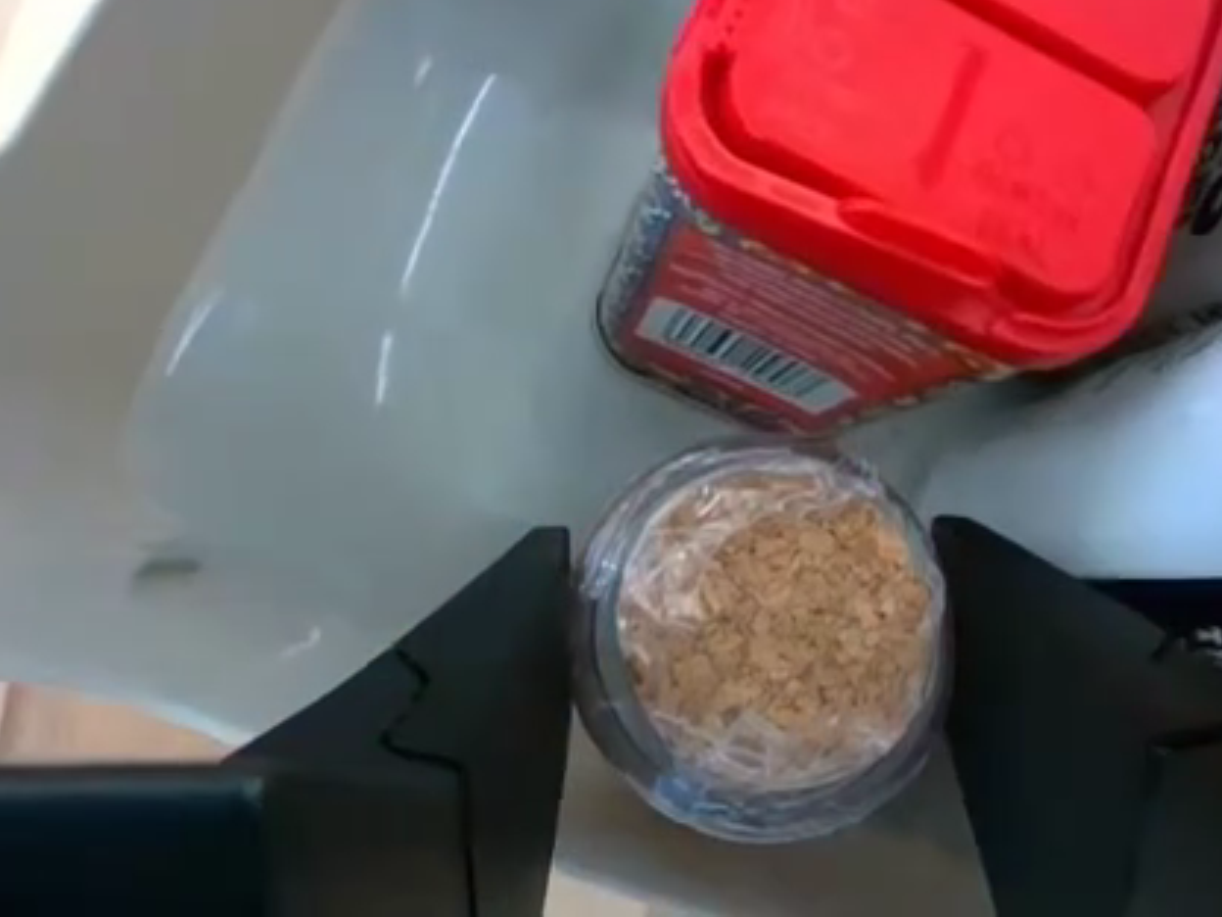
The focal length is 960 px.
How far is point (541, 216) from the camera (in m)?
0.151
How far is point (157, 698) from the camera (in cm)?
13.0
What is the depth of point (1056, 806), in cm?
7.3
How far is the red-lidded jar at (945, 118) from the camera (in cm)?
7.9
